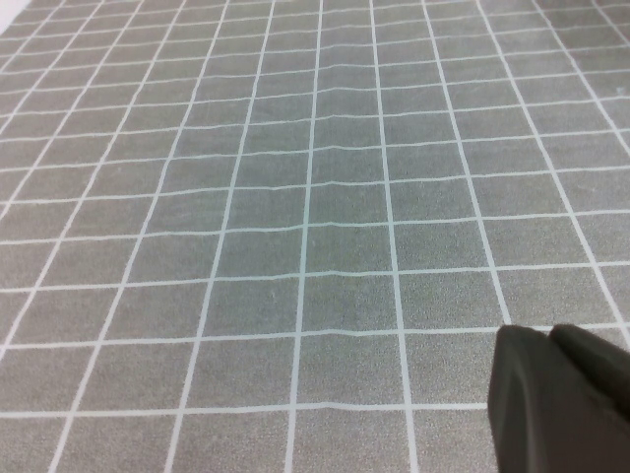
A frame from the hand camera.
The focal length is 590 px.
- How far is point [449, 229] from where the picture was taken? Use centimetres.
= 32.9
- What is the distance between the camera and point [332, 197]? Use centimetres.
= 36.3
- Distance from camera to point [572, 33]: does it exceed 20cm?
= Yes
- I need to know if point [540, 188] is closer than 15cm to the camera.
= No
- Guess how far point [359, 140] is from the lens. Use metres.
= 0.405
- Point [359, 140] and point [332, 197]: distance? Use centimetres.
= 6.3
